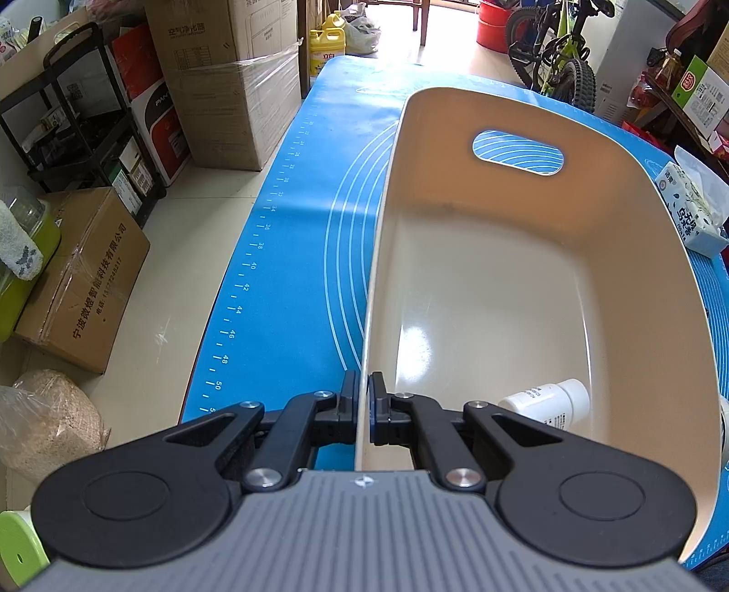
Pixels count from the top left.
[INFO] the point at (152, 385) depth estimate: 0.619 metres
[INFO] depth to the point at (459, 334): 0.237 metres
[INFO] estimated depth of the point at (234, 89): 0.669 metres
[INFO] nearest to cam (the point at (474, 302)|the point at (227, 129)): the point at (474, 302)
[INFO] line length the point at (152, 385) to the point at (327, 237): 0.604 metres
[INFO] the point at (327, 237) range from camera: 0.273 metres
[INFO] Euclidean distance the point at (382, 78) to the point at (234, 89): 0.474 metres
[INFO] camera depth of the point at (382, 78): 0.406 metres
